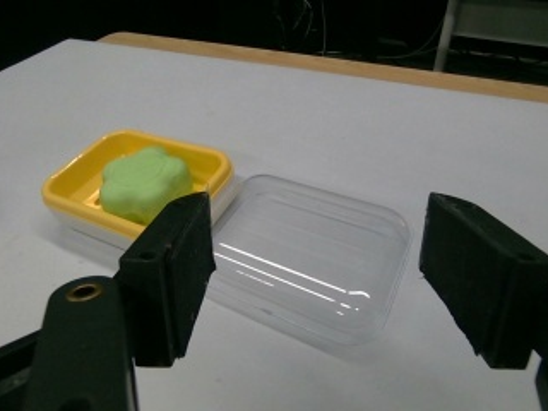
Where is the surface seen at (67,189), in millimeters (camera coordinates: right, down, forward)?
(-161, -13, 296)

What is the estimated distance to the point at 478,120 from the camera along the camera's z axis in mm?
342

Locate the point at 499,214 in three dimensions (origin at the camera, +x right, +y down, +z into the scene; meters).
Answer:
(0.162, 0.007, 0.261)

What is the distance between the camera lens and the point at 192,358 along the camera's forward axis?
0.698ft

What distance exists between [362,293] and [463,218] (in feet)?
0.507

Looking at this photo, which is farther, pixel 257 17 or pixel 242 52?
pixel 257 17

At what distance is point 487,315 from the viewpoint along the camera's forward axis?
0.073 metres

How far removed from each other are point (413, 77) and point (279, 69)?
6.30 inches

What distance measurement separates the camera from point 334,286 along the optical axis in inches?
9.23

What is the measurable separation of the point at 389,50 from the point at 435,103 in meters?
1.549

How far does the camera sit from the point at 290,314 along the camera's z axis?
8.85 inches

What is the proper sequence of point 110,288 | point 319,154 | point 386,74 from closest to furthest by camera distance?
point 110,288, point 319,154, point 386,74

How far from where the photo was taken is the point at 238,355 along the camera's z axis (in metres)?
0.211

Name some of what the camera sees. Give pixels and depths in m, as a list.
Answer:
- lid (309, 257): 0.252 m
- dish (65, 194): 0.293 m

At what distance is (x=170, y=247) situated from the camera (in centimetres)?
7.4

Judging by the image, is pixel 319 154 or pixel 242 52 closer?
pixel 319 154

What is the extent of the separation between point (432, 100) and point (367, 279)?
23.1cm

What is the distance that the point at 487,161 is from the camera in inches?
11.86
